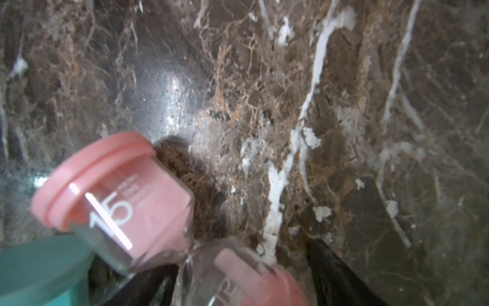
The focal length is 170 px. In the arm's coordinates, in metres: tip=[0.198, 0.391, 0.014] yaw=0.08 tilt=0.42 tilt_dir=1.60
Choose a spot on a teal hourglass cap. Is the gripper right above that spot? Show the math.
Teal hourglass cap: pixel (39, 270)
Where the gripper would land: (244, 247)
Gap right in the image ≈ -0.088 m
Gap up in the image ≈ 0.004 m
Image right, in the arm's axes = (cos(yaw), sin(yaw)) = (cos(0.08), sin(0.08)) = (0.997, 0.080)
Image up, in the arm's axes = (-sin(yaw), cos(yaw)) = (-0.080, 0.997)
Move = gap right * image right + gap up * image up = -0.088 * (0.997, 0.080) + 0.004 * (-0.080, 0.997) = (-0.088, -0.003) m
Goal = tip + move = (0.198, 0.391) + (-0.088, -0.003) = (0.110, 0.388) m
Distance to move = sqrt((-0.088)^2 + (-0.003)^2) = 0.088 m
Lined up (within 0.02 m)? 0.088 >= 0.02, so no
